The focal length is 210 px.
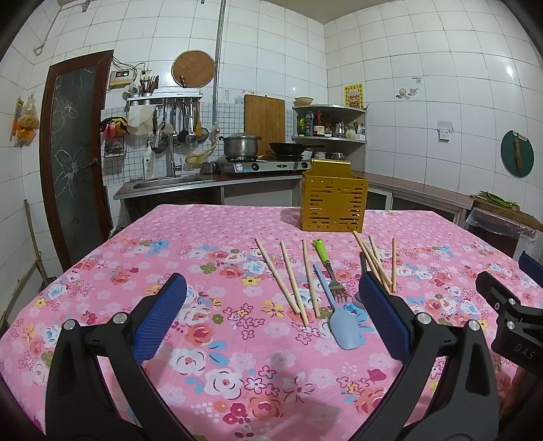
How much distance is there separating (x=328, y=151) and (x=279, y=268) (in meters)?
2.061

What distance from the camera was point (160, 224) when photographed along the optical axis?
49.3cm

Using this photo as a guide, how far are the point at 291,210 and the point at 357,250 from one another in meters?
0.273

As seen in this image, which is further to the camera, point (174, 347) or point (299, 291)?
point (299, 291)

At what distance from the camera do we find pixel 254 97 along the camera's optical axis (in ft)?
5.515

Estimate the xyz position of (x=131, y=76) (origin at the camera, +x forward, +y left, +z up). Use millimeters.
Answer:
(1060, 1064, 1065)

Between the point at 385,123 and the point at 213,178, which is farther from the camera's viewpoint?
the point at 385,123

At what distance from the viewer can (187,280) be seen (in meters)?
0.285

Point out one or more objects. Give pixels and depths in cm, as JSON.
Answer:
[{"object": "pale blue spatula", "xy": [341, 322], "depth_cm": 21.2}, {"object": "yellow slotted holder", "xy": [333, 200], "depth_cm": 46.6}, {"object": "pink floral tablecloth", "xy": [210, 237], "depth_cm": 43.1}, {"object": "green-handled fork", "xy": [327, 267], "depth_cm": 33.1}]

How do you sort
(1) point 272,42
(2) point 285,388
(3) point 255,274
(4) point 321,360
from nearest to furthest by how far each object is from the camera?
(2) point 285,388, (4) point 321,360, (3) point 255,274, (1) point 272,42

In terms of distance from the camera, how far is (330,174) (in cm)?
52.2

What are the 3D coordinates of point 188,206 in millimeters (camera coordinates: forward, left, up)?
(637, 264, 32)

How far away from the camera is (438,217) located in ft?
1.968

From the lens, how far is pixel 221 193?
118.6cm

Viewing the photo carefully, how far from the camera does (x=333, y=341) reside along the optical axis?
0.186 m

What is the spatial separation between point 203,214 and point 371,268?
18.28 inches

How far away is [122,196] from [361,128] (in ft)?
6.744

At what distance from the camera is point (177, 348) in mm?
167
